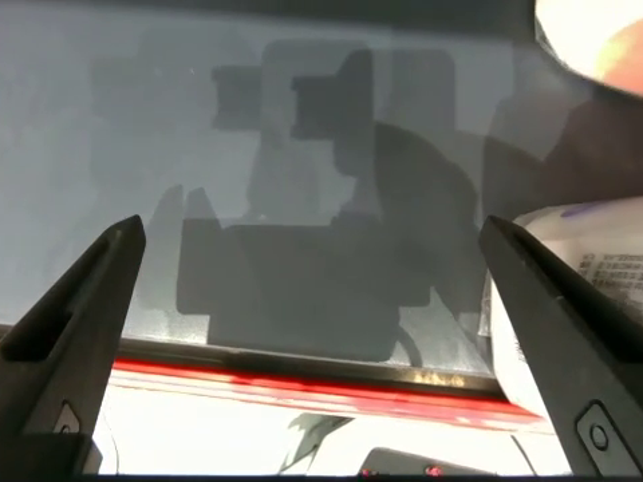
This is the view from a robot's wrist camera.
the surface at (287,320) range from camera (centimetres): 16.8
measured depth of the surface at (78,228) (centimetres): 16.3
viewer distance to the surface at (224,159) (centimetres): 17.1
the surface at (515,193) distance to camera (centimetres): 17.8
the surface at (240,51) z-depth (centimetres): 17.5
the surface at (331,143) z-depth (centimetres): 17.4
